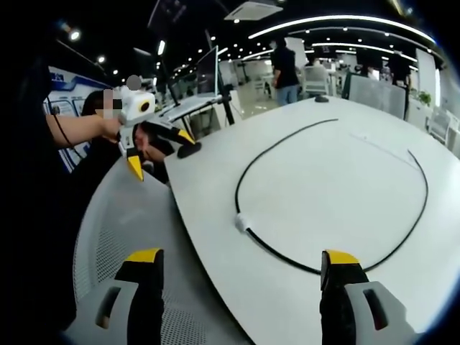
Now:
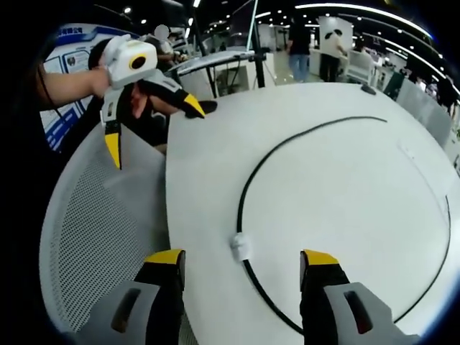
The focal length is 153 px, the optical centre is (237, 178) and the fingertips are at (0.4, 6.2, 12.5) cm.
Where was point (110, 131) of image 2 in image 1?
[131, 155]
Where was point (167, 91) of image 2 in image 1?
[165, 129]
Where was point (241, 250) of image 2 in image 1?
[243, 223]
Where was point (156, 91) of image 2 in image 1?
[156, 130]
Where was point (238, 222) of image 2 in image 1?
[236, 208]
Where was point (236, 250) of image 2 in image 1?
[240, 225]
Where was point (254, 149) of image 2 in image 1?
[236, 167]
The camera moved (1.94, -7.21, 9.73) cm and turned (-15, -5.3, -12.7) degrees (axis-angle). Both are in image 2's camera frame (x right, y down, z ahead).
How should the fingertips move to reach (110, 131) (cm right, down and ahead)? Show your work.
In image 1: (131, 155)
Lens distortion: too large to triangulate
Depth by eye ≈ 14.1 cm
Right of the camera ≈ -16.7 cm
Down from the camera ≈ -6.2 cm
Offset = (right, down, depth) − fingertips = (-16.7, -6.2, 14.1) − (0.4, 6.2, 12.5) = (-17.1, -12.4, 1.6) cm
Is that point where the fingertips would close? no
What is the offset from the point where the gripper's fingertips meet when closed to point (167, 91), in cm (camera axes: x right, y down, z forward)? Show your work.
In image 1: (165, 129)
Lens distortion: too large to triangulate
Depth by eye ≈ 20.4 cm
Right of the camera ≈ -11.5 cm
Down from the camera ≈ -14.5 cm
Offset = (right, down, depth) − fingertips = (-11.5, -14.5, 20.4) − (0.4, 6.2, 12.5) = (-11.9, -20.7, 7.9) cm
Is that point where the fingertips would close? no
